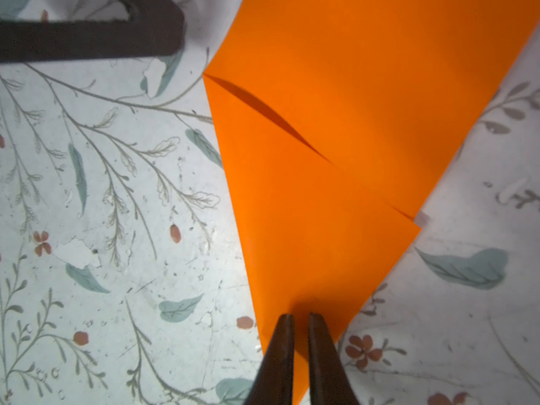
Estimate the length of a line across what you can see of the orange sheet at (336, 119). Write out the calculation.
True span ≈ 9.8 cm
Edges: (219, 51), (438, 179)
Apparent span = sqrt((438 - 219)^2 + (179 - 51)^2) = 254 px
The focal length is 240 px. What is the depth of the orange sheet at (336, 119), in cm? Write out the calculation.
Depth = focal length * true span / apparent span = 240 * 9.8 / 254 = 9.3 cm
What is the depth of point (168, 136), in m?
0.112
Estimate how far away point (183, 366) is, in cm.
11.4
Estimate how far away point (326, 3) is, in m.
0.089
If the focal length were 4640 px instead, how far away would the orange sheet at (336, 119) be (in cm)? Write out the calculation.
Depth = focal length * true span / apparent span = 4640 * 9.8 / 254 = 179.0 cm
